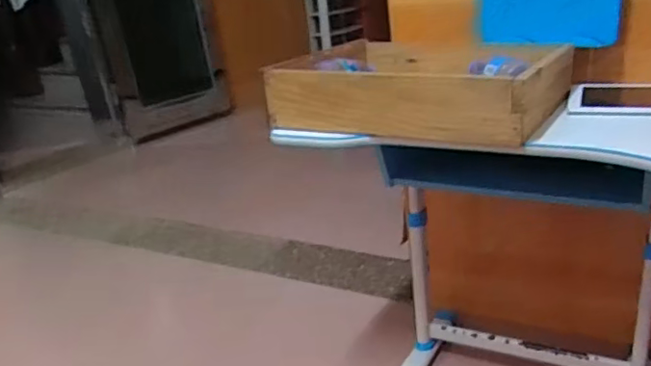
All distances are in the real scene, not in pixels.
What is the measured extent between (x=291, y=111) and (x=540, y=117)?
1.392 ft

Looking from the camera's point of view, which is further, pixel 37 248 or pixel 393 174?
pixel 37 248

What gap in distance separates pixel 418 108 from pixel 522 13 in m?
0.436

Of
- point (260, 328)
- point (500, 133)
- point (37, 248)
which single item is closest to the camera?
point (500, 133)

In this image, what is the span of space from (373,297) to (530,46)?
0.905 m

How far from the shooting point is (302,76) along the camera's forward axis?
99.2 cm

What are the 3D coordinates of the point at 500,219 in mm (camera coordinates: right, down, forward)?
(523, 108, 1678)

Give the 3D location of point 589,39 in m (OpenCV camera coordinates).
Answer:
(0.517, -0.280, 1.101)

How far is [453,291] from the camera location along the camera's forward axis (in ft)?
6.051

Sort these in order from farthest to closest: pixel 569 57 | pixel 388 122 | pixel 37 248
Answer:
1. pixel 37 248
2. pixel 569 57
3. pixel 388 122

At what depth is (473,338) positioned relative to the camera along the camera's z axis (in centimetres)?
135.5

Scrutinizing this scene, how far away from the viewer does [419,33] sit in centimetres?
135.5

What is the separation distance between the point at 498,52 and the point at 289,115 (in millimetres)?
467

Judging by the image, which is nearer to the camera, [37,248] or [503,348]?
[503,348]

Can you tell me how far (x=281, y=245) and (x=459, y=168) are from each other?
1.214 meters

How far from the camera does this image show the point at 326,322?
153.9cm

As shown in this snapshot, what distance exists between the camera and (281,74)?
3.345 ft

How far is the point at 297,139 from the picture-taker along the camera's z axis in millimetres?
1029

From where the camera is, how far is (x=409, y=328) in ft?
4.993

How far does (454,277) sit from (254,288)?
2.078ft

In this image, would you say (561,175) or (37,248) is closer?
(561,175)

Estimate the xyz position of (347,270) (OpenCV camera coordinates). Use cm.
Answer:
(7.4, 28.9, 190.1)

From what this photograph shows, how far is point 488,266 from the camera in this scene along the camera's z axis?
1.741 metres
